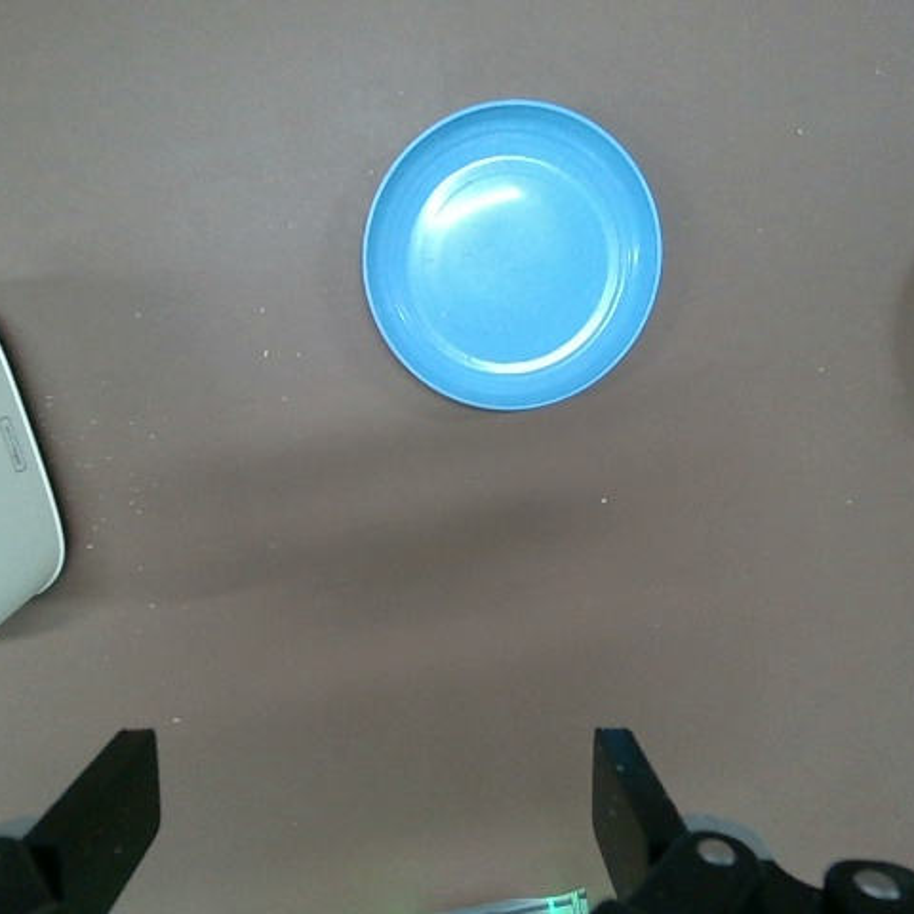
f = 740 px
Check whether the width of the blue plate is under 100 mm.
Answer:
no
